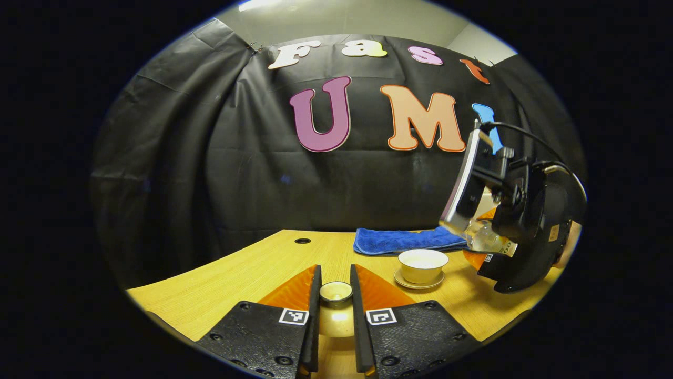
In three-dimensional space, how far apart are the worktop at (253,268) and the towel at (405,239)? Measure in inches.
14.9
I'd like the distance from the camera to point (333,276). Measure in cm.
28.3
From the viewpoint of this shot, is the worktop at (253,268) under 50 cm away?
Yes
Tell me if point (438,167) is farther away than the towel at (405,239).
Yes
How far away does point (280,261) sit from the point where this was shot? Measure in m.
0.346
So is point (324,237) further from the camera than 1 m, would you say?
No
